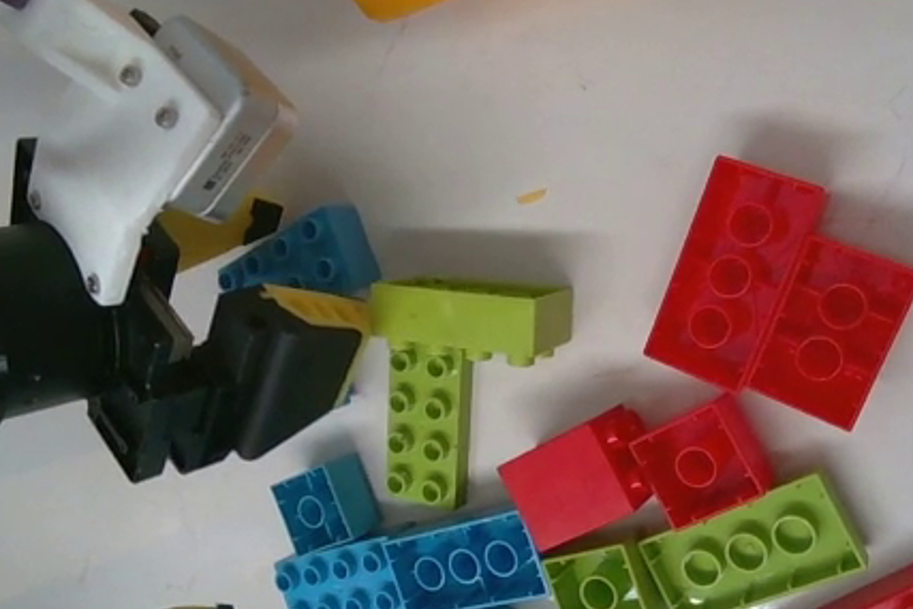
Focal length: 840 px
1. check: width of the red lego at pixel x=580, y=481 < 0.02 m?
No
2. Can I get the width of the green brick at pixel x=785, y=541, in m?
0.030 m
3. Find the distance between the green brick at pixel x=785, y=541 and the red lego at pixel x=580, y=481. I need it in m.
0.066 m
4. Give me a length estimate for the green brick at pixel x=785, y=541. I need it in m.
0.065 m
